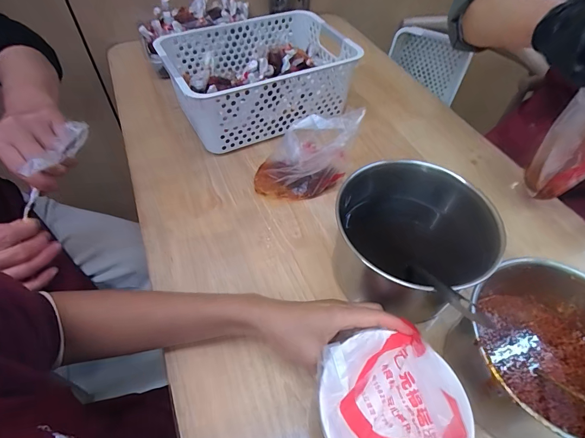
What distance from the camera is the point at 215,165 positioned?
547 millimetres

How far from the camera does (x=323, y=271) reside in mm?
444

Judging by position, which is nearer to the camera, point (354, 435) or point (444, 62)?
point (354, 435)

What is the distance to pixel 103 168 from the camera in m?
0.899

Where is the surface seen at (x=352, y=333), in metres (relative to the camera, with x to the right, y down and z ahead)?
(0.058, 0.111, 0.336)

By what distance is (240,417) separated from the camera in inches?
13.32

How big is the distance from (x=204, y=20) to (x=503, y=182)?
62.4 centimetres

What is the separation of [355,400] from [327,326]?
0.067 metres

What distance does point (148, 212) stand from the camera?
0.491m

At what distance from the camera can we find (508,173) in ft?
1.815

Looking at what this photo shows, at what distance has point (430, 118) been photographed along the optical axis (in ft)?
2.129

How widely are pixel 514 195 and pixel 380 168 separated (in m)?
0.265

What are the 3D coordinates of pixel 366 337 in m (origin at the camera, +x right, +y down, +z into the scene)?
(0.069, 0.111, 0.323)

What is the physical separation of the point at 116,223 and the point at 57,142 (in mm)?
325

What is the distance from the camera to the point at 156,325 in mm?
341

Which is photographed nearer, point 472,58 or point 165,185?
point 165,185

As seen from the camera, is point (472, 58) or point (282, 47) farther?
point (472, 58)

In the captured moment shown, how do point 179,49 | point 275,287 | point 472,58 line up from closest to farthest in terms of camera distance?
1. point 275,287
2. point 179,49
3. point 472,58

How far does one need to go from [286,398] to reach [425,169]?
29.5 cm

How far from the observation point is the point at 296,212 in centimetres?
50.6

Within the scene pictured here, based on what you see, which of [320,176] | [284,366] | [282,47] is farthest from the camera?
[282,47]

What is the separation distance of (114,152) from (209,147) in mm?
456

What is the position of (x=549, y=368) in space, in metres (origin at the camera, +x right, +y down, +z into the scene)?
(0.253, 0.147, 0.339)
